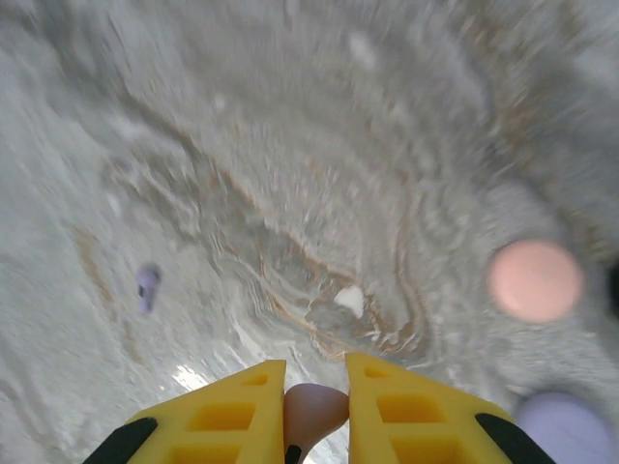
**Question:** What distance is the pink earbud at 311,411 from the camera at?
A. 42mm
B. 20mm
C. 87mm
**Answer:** C

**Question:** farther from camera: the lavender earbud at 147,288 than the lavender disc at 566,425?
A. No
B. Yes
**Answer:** B

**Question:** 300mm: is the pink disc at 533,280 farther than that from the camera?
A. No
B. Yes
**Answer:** A

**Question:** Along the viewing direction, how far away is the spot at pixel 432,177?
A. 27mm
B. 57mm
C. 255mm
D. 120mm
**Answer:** C

